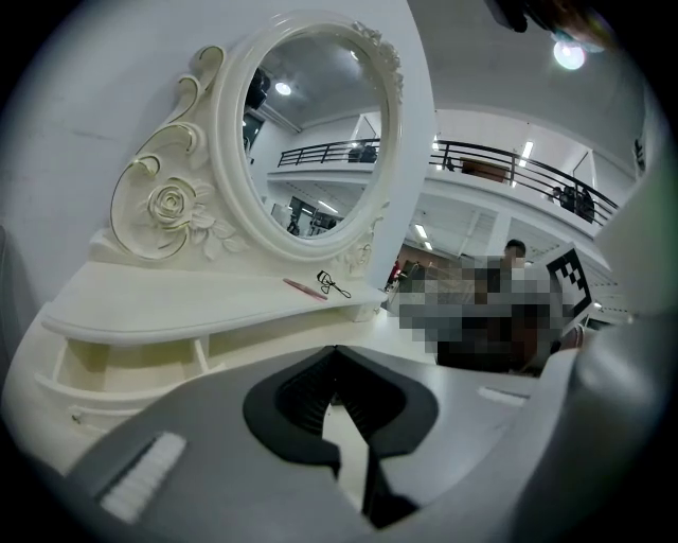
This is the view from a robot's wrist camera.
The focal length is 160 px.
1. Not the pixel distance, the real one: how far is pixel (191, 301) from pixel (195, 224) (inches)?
4.4 inches
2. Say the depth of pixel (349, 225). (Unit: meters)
0.471 meters
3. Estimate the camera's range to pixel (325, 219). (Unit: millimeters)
4610 millimeters
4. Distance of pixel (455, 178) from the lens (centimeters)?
221.3 centimeters
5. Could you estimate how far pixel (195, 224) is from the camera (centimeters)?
18.0 centimeters
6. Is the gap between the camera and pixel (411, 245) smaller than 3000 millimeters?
no
